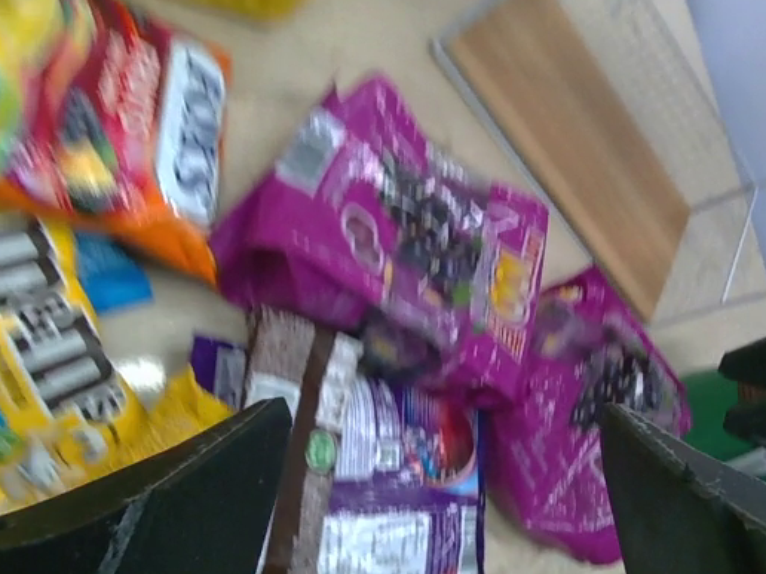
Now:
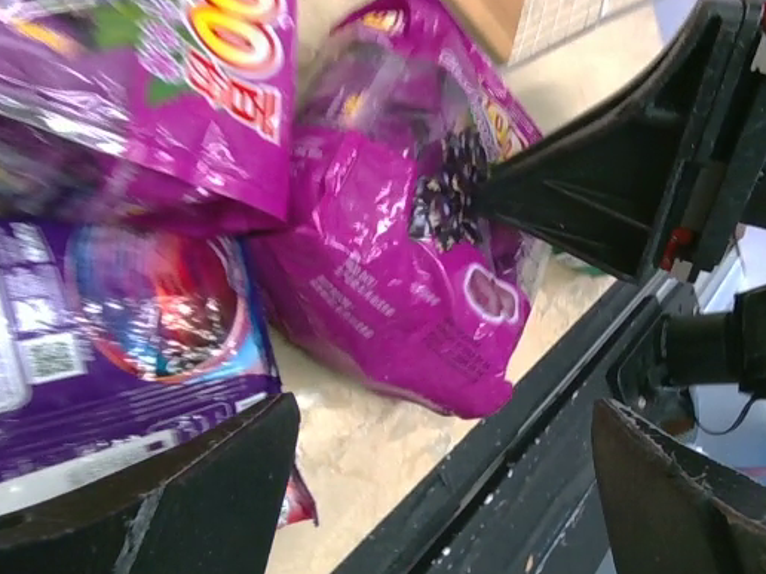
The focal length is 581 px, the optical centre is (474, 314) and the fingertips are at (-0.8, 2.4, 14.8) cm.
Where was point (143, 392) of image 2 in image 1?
[421, 487]
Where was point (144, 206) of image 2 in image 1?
[445, 385]
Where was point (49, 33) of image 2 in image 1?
[435, 298]
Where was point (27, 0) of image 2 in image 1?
[429, 282]
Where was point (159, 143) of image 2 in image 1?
[471, 354]
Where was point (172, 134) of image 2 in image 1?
[477, 351]
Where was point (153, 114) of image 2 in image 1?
[472, 340]
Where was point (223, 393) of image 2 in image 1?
[456, 501]
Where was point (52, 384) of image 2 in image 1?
[384, 471]
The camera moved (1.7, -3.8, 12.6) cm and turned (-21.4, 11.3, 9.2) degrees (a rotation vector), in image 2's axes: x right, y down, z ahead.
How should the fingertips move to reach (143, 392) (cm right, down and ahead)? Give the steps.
In image 1: (421, 487)
Lens distortion: small
Corrected for the turn = (421, 487) rotated by (21.4, -11.3, -9.2) degrees = (317, 283)
Disparity in x = 317 − 143 = 174 px
Pixels from centre = 317 − 474 = -157 px
Depth = (focal length × move right − pixels from centre × move ahead) / disparity = (581 × 1.7 − (-157) × 12.6) / 174 = (987.7 − (-1978.2)) / 174 = 2965.9 / 174 = 17.0 cm
Right of the camera ≈ -9.8 cm
Down from the camera ≈ 2.3 cm
Offset = (right, down, depth) − fingertips = (-9.8, 2.3, 17.0) − (-0.8, 2.4, 14.8) = (-9.0, -0.1, 2.2) cm
Would closing now pinch that exact spot? no
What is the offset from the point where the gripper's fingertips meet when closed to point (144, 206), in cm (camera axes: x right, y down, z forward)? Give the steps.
In image 1: (445, 385)
Lens distortion: small
Corrected for the turn = (445, 385) rotated by (21.4, -11.3, -9.2) degrees = (319, 177)
Disparity in x = 319 − 144 = 175 px
Pixels from centre = 319 − 474 = -155 px
Depth = (focal length × move right − pixels from centre × move ahead) / disparity = (581 × 1.7 − (-155) × 12.6) / 175 = (987.7 − (-1953)) / 175 = 2940.7 / 175 = 16.8 cm
Right of the camera ≈ -9.7 cm
Down from the camera ≈ -3.2 cm
Offset = (right, down, depth) − fingertips = (-9.7, -3.2, 16.8) − (-0.8, 2.4, 14.8) = (-8.9, -5.6, 2.0) cm
Would closing now pinch that exact spot? no
